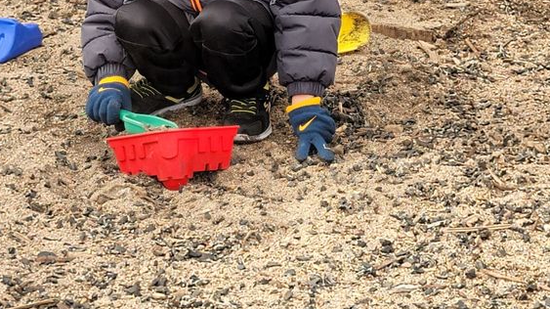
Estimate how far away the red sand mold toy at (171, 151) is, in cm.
313.1
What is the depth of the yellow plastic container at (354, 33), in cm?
404.7
